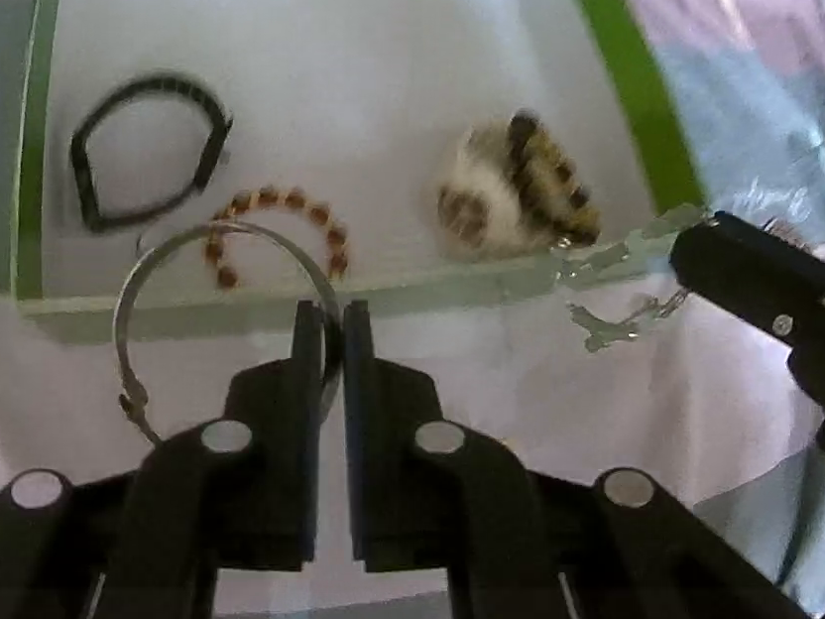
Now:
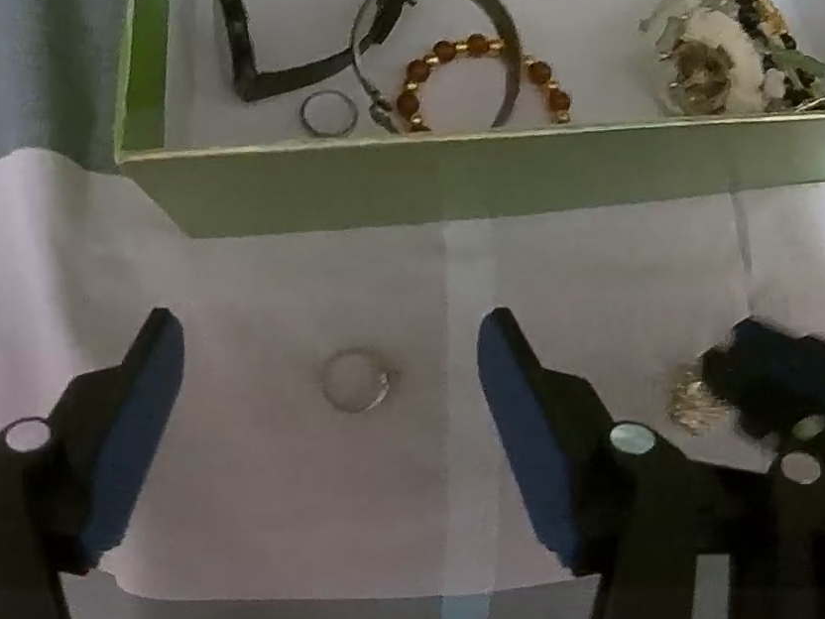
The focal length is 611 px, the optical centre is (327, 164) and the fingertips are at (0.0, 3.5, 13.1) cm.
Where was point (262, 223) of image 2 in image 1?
[113, 335]
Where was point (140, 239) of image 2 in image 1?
[26, 346]
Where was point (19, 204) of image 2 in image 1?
out of view
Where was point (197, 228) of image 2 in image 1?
[68, 339]
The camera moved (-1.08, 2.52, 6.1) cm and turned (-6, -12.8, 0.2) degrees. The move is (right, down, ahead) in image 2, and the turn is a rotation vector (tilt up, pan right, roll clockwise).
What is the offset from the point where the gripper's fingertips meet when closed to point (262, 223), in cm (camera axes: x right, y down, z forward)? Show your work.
Same point in image 1: (113, 335)
Lens distortion: too large to triangulate
Estimated depth ≈ 17.1 cm
Right of the camera = (x - centre x) × depth / focal length = (262 - 327) × 17.1 / 611 = -1.8 cm
Down from the camera = (y - centre y) × depth / focal length = (223 - 164) × 17.1 / 611 = 1.7 cm
Offset = (right, down, depth) - fingertips = (-1.8, 1.7, 17.1) - (0.0, 3.5, 13.1) = (-1.8, -1.8, 4.0) cm
Would closing now pinch that exact spot? no
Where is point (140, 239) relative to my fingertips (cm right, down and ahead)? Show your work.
Same point in image 1: (26, 346)
Lens distortion: too large to triangulate
Estimated depth ≈ 18.4 cm
Right of the camera ≈ -5.9 cm
Down from the camera ≈ 2.3 cm
Offset = (right, down, depth) - fingertips = (-5.9, 2.3, 18.4) - (0.0, 3.5, 13.1) = (-5.9, -1.2, 5.3) cm
Would closing now pinch that exact spot? no
